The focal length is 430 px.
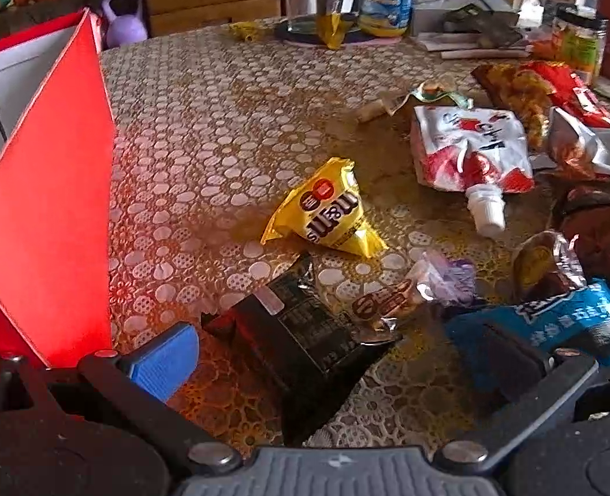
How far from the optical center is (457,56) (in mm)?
414

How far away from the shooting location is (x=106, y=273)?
208mm

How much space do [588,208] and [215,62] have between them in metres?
0.39

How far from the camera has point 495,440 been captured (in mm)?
62

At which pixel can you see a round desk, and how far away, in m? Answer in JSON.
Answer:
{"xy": [228, 115], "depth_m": 0.332}

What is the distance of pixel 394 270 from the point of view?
20.5 centimetres

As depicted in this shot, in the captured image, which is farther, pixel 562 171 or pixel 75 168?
pixel 562 171

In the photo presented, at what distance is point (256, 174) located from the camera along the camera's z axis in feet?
0.89

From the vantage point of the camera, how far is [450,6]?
17.84 inches

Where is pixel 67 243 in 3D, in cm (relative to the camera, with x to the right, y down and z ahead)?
(-9.8, -0.1, 16.0)

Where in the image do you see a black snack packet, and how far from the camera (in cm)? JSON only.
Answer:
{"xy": [309, 329], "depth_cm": 14.7}

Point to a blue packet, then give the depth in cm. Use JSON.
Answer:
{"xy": [575, 317], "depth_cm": 13.2}

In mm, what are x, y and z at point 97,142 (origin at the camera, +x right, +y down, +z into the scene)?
(-133, -64, 246)

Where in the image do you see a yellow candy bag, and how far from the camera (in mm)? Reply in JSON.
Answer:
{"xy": [326, 213], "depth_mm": 205}

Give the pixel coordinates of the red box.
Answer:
[37, 207]

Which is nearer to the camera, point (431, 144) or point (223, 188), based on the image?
point (431, 144)

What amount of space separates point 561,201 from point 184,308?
20.4 cm

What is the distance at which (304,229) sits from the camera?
209 millimetres

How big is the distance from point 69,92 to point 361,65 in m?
0.30

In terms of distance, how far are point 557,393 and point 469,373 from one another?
0.09 meters

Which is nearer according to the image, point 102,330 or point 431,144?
point 102,330

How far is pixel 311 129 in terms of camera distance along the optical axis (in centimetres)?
31.0
